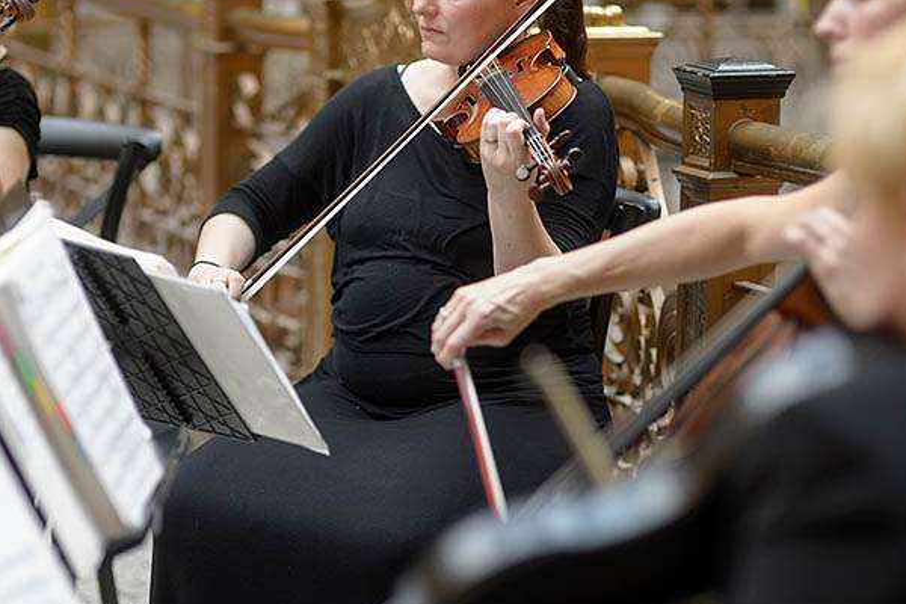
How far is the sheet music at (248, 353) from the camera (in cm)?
454.7
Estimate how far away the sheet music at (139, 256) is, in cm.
450.0
